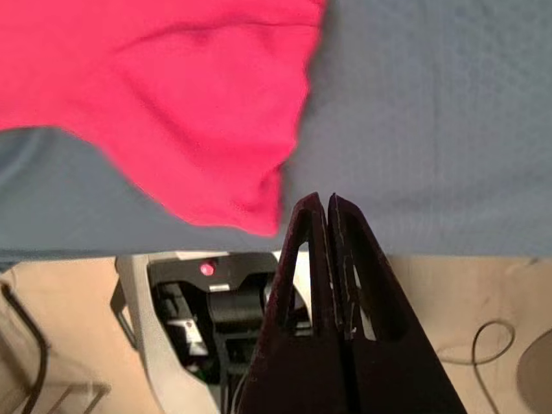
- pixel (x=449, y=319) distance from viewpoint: 978 millimeters
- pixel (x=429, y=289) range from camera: 957 millimeters
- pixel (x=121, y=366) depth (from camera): 1382 millimeters
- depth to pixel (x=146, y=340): 908 millimeters
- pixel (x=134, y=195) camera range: 335 millimeters
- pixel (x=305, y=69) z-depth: 229 millimeters
